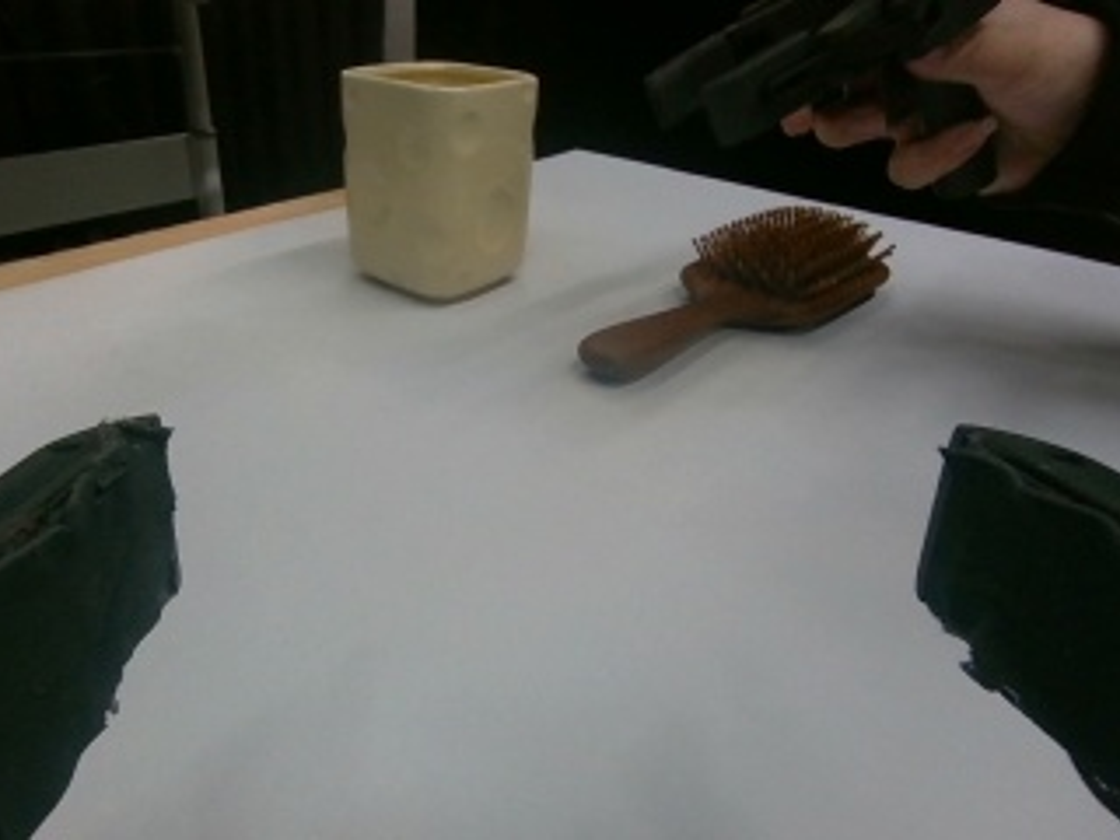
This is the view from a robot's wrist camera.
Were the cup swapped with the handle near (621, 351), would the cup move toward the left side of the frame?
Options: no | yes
no
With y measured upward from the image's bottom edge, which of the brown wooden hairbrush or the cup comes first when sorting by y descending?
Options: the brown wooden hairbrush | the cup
the cup
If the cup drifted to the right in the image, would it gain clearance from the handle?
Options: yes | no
no
